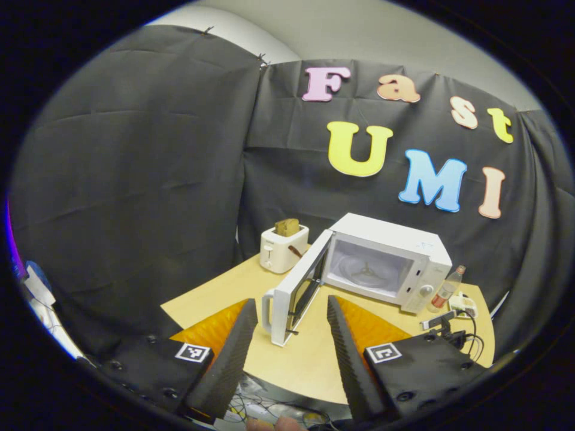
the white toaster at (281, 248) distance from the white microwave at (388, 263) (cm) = 44.3
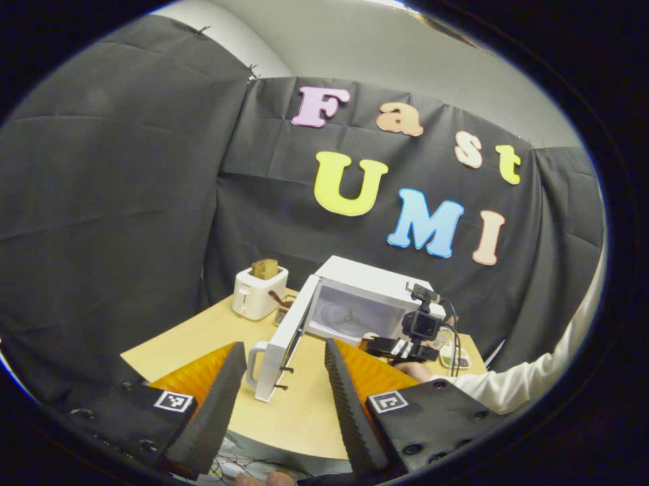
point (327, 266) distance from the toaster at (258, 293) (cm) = 26.9
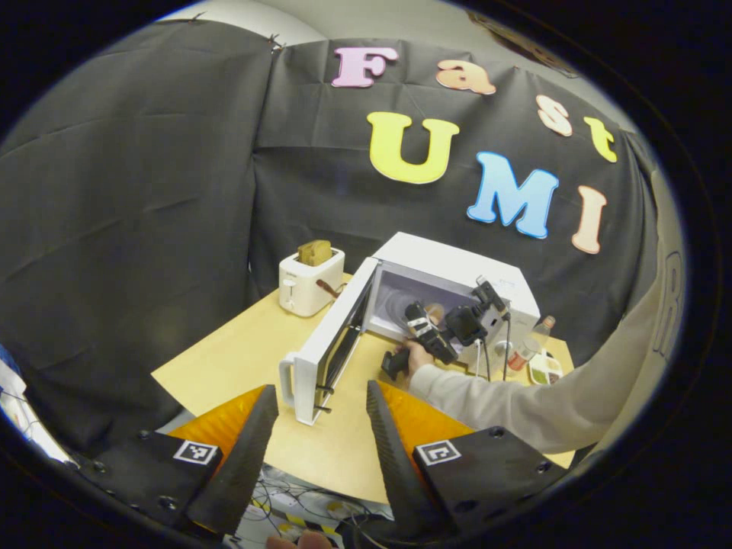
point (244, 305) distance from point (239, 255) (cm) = 29.8
